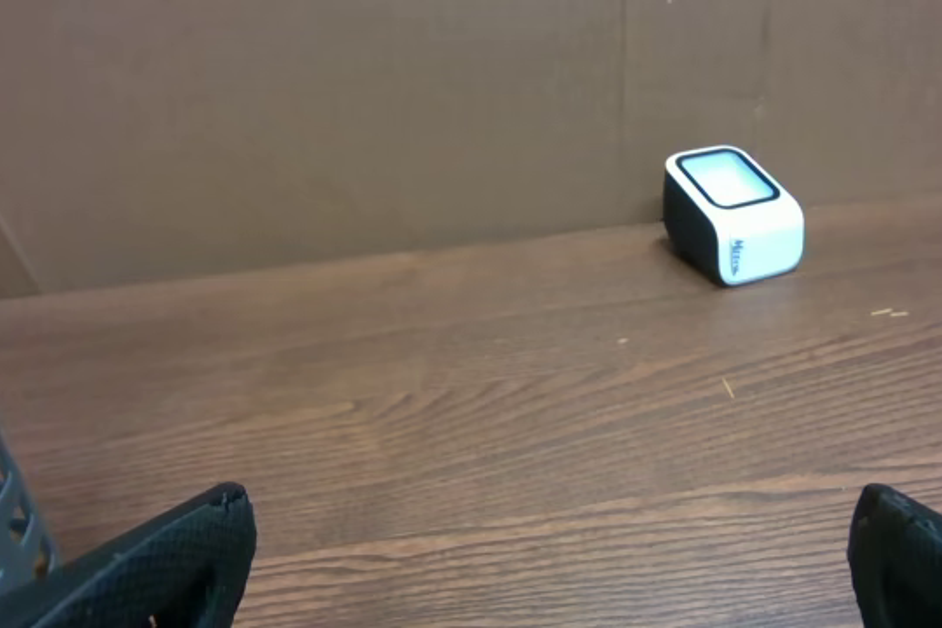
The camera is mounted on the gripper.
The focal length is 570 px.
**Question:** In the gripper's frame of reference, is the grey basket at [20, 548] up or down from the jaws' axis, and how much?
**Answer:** 4.6 inches down

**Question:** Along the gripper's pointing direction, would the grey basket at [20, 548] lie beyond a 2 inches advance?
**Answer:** yes

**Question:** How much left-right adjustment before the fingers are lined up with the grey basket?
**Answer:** 8.5 inches to the left

